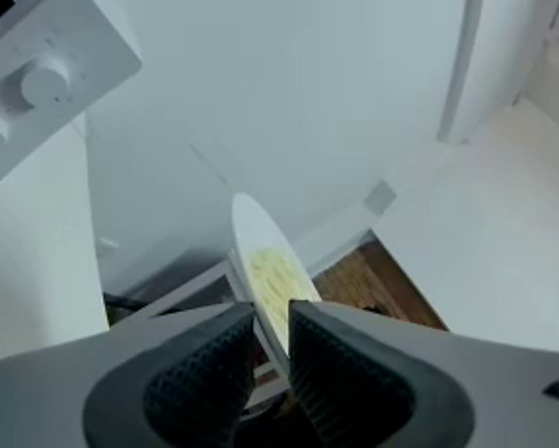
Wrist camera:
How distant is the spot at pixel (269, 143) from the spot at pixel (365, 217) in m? 1.16
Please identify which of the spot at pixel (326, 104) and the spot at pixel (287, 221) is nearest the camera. spot at pixel (326, 104)
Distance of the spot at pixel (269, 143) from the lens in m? 1.03
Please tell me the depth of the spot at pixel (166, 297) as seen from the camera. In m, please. 1.28
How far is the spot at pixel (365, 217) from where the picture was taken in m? 1.98
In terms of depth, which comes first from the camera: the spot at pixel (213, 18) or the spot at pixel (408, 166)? spot at pixel (213, 18)
